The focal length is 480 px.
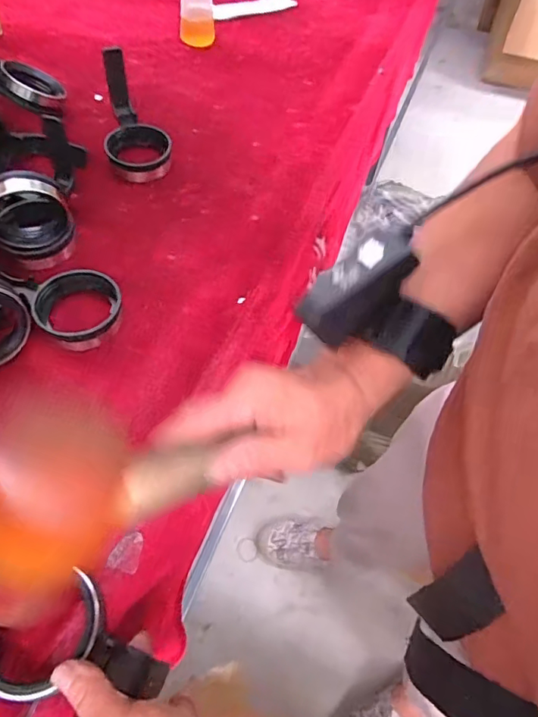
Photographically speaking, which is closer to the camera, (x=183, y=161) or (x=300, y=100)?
(x=183, y=161)

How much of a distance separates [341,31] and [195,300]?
1.956 ft

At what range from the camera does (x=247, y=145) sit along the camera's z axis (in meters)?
0.581

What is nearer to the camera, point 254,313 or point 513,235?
point 513,235

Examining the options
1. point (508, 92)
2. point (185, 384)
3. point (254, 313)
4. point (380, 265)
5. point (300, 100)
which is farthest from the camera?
point (508, 92)

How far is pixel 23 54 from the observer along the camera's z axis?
0.692m

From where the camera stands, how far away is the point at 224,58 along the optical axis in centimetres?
69.5

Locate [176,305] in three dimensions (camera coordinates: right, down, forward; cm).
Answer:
(-8.7, -4.9, 44.6)

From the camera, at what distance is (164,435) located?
252mm

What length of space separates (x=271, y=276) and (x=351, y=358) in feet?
0.679

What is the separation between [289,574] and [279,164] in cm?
78.7

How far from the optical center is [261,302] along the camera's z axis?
17.81 inches

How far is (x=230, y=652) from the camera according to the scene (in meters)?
0.925

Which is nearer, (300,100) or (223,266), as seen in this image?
(223,266)

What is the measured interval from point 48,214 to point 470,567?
45.4 cm

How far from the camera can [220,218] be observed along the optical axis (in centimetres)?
50.1

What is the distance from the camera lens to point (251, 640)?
94.0 cm

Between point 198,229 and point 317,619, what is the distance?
0.778 meters

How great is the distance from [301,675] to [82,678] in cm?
80.3

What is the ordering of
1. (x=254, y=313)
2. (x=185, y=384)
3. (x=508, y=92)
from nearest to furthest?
1. (x=185, y=384)
2. (x=254, y=313)
3. (x=508, y=92)

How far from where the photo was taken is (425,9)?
2.992 feet

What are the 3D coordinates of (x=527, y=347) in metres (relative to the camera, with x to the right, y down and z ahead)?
(0.105, -0.005, 0.200)

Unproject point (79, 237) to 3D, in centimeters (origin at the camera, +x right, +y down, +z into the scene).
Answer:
(-19.2, -12.2, 47.8)
